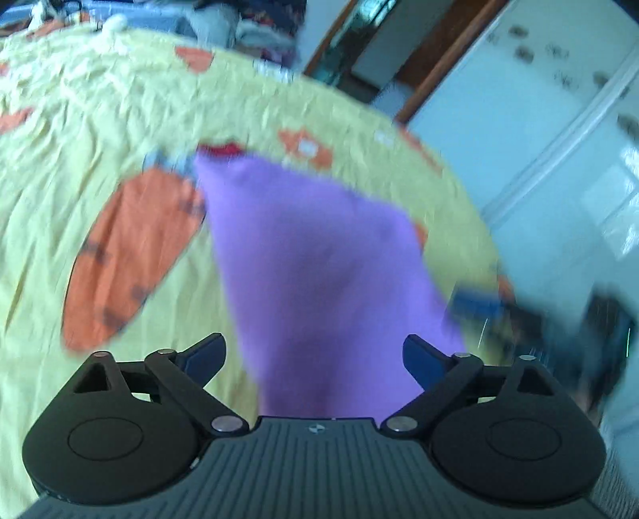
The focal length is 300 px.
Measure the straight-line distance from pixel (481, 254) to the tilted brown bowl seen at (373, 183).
Can't see any tilted brown bowl

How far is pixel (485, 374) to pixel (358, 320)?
0.175 meters

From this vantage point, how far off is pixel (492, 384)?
0.076 meters

